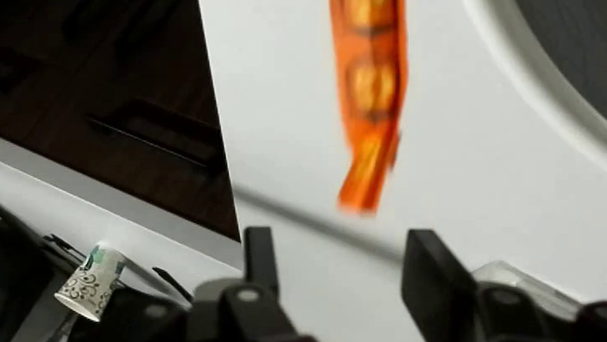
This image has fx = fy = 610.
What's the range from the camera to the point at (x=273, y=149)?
around 20.0 in
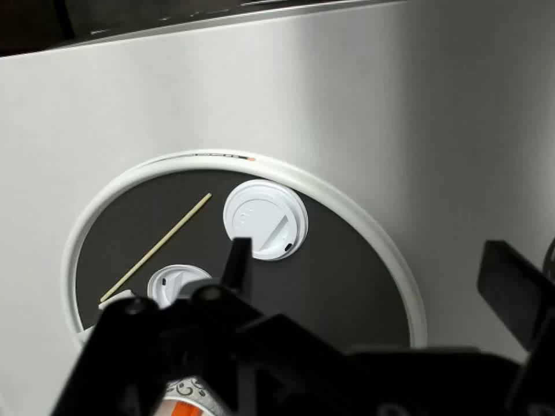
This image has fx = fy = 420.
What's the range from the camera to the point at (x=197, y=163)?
around 17.5 in
